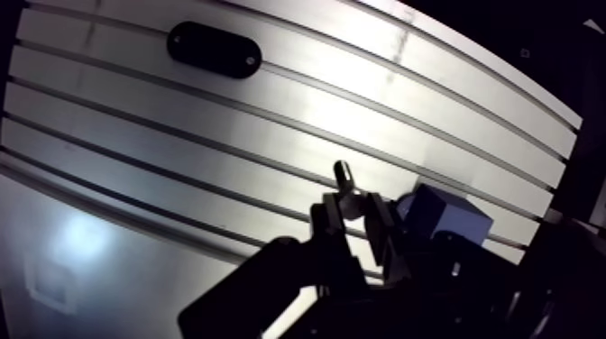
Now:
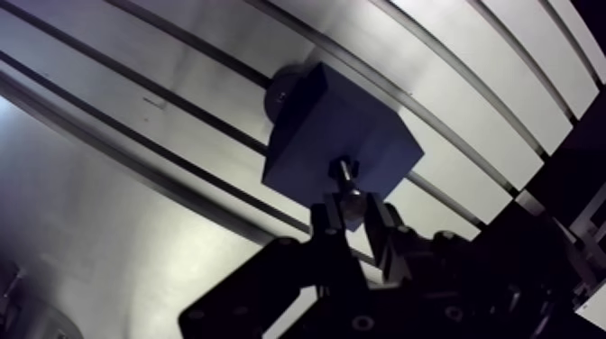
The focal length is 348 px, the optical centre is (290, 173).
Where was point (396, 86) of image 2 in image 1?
[462, 183]
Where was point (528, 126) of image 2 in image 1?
[538, 177]
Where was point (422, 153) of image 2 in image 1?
[491, 220]
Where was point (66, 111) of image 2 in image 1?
[242, 250]
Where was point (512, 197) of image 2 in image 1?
[539, 222]
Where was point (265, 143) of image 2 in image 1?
hidden
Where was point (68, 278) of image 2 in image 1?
out of view
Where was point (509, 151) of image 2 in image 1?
[530, 196]
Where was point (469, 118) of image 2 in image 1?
[504, 187]
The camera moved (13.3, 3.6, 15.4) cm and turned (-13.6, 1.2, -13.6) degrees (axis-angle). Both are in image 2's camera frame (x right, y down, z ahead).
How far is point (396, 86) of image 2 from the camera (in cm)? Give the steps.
Match in image 1: (462, 183)
Lens distortion: too large to triangulate
Depth ≈ 25.4 cm
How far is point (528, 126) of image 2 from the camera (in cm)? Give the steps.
Match in image 1: (538, 177)
Lens distortion: too large to triangulate
Depth ≈ 26.3 cm
